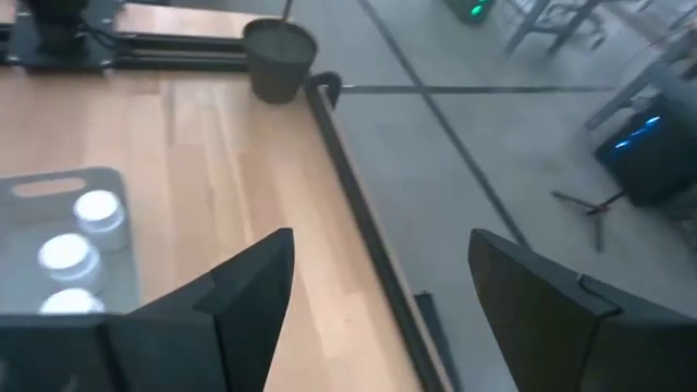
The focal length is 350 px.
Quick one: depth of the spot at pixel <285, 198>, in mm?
516 millimeters
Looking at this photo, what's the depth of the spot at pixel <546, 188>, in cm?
217.2 centimeters
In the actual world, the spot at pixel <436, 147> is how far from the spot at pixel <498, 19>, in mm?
2048 millimeters
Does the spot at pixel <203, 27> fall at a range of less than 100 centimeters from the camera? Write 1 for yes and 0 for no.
1
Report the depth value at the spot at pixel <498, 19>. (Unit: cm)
331.9 centimeters
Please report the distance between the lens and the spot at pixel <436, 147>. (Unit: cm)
210.1 centimeters
